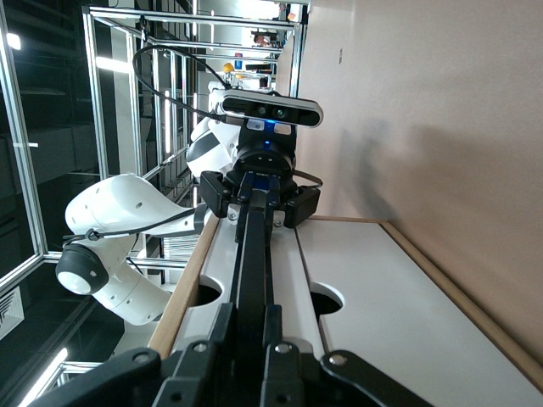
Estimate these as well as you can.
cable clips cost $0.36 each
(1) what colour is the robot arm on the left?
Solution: the robot arm is mostly white with some dark grey parts.
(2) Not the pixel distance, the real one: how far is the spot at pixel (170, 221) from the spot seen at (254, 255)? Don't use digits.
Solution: Thirty-four centimetres.
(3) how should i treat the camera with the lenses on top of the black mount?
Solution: gently, don't touch the lenses
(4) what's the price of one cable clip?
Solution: one cable clip costs $0.36.
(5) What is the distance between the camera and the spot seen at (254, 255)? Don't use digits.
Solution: Nineteen centimetres.
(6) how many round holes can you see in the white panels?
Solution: two
